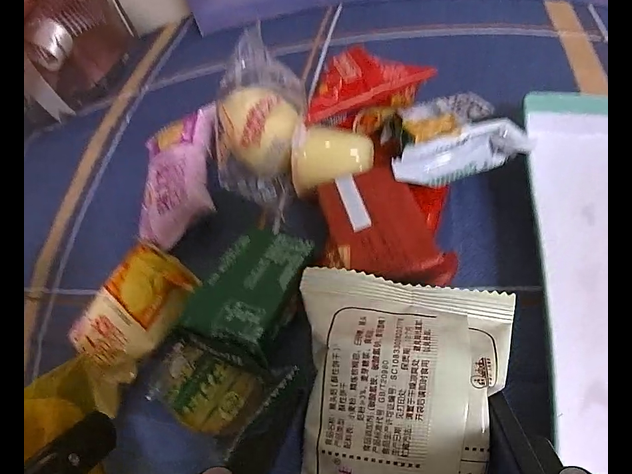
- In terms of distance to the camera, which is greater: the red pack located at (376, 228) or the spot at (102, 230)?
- the spot at (102, 230)
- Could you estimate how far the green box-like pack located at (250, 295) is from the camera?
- ~17.7 centimetres
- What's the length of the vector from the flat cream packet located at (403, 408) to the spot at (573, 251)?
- ~13.7 centimetres
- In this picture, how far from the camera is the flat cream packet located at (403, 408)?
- ~9.1 centimetres
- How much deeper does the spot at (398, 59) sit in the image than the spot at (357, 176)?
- ~9.2 centimetres
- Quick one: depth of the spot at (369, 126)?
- ~22.1 centimetres
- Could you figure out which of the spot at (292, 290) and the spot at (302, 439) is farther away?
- the spot at (292, 290)
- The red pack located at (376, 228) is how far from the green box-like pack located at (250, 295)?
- ~6.2 centimetres
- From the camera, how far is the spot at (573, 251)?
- ~17.2 centimetres
